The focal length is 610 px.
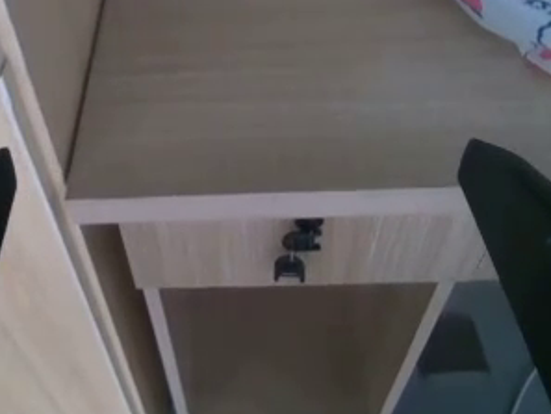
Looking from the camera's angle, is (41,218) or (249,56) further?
(249,56)

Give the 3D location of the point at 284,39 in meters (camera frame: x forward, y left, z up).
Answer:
(0.524, -0.006, 0.145)

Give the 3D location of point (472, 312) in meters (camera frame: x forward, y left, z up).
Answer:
(1.120, -0.336, -0.185)

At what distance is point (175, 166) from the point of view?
438mm

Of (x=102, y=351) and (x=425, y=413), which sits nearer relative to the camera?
(x=102, y=351)

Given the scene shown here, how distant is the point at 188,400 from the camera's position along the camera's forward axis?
0.82 meters

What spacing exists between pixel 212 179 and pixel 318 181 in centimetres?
7.5

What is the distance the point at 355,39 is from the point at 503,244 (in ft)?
1.41

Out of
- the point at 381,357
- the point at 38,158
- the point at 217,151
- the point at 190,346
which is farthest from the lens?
the point at 190,346

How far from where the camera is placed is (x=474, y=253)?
0.53 metres

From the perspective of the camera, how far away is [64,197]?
0.43 meters

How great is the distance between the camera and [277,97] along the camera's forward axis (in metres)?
0.48

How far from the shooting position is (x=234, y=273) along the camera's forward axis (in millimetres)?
524

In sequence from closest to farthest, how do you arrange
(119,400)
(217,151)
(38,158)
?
1. (38,158)
2. (217,151)
3. (119,400)

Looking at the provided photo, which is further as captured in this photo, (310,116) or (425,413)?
(425,413)

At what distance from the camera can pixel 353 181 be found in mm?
435

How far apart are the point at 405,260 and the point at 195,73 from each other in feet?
0.78

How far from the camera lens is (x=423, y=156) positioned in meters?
0.45

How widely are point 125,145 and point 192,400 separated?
545 millimetres

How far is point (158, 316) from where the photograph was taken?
0.60 m

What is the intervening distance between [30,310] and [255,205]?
0.24 metres

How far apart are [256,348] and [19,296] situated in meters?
0.50

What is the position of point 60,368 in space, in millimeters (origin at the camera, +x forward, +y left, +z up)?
(601, 225, -170)
